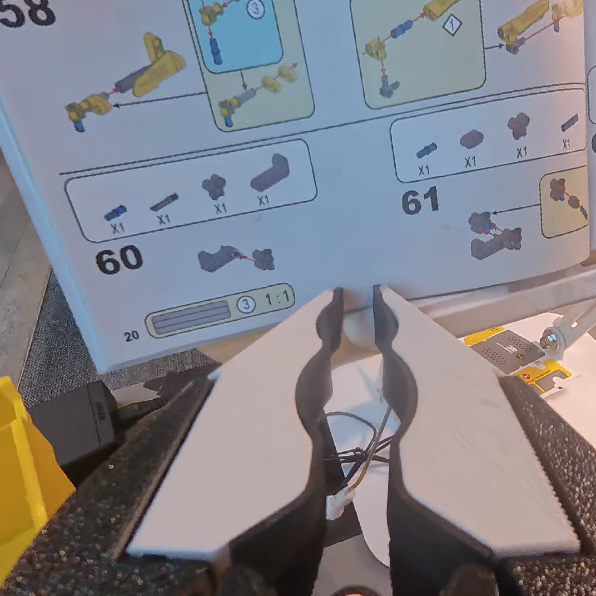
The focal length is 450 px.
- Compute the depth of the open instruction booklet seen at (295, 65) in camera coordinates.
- 13.3 cm
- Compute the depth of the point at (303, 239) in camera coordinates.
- 14.2 cm
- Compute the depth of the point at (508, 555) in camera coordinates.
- 5.6 cm
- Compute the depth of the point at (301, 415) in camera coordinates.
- 8.8 cm
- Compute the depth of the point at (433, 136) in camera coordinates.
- 13.5 cm
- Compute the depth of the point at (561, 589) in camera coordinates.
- 5.1 cm
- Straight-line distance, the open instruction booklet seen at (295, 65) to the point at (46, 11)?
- 6.2 cm
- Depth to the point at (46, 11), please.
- 13.2 cm
